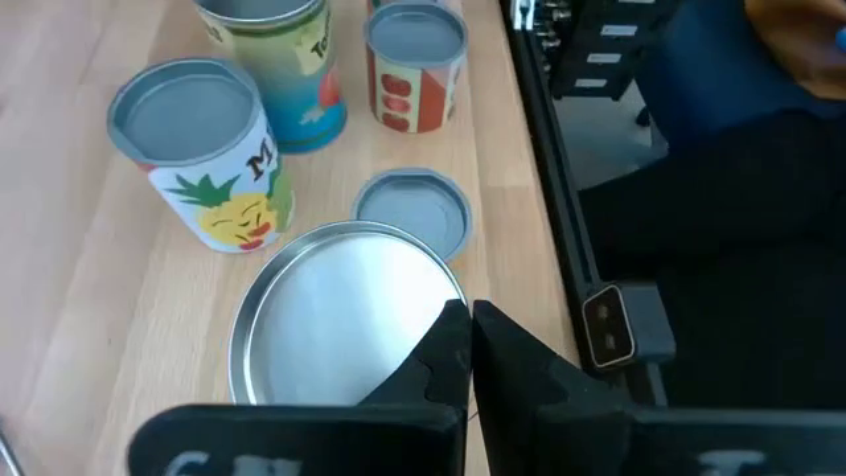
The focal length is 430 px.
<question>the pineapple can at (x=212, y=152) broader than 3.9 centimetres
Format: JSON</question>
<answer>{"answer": true}</answer>
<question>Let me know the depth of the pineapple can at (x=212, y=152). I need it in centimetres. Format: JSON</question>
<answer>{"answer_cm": 17.8}</answer>
